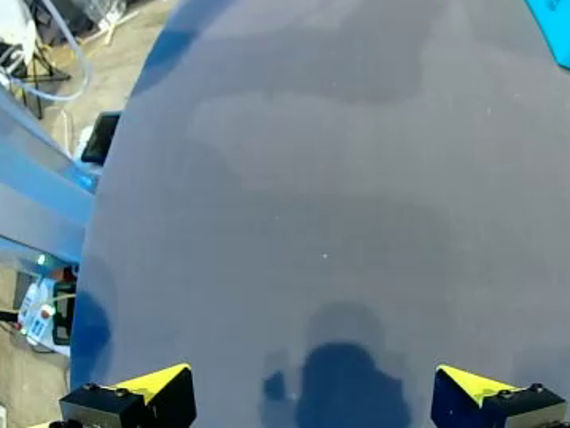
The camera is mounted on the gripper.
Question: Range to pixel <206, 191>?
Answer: 14.4 inches or so.

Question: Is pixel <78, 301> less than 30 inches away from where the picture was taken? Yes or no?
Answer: yes

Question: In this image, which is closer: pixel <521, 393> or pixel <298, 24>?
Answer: Pixel <521, 393>.

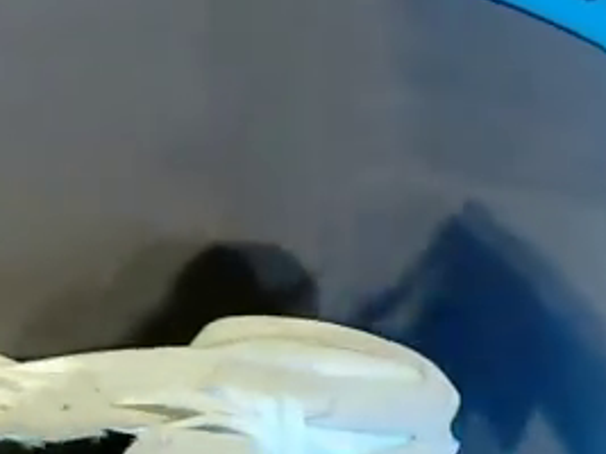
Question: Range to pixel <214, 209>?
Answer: 9.2 inches or so.

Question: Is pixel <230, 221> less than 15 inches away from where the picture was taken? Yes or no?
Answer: yes

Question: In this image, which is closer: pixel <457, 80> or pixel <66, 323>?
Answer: Pixel <66, 323>.

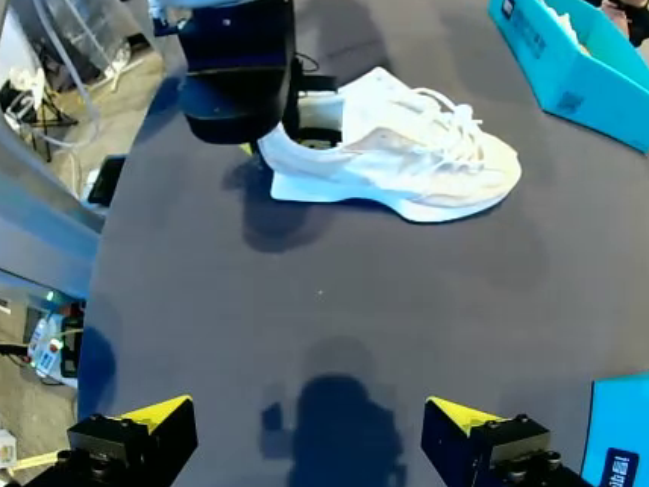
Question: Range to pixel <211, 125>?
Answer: 7.0 inches or so.

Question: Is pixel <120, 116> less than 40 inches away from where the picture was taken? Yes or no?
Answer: no

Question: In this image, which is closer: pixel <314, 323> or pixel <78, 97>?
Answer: Pixel <314, 323>.

